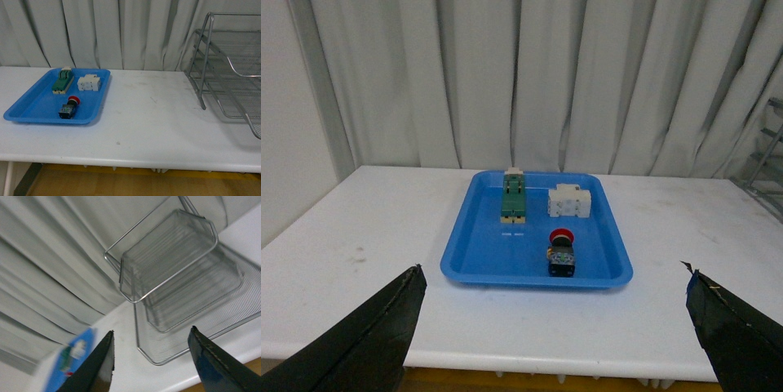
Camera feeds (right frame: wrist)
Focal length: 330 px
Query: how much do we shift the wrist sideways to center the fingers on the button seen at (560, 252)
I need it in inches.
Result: right by 1.8 inches
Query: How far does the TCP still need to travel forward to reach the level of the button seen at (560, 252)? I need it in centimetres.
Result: 28.7 centimetres
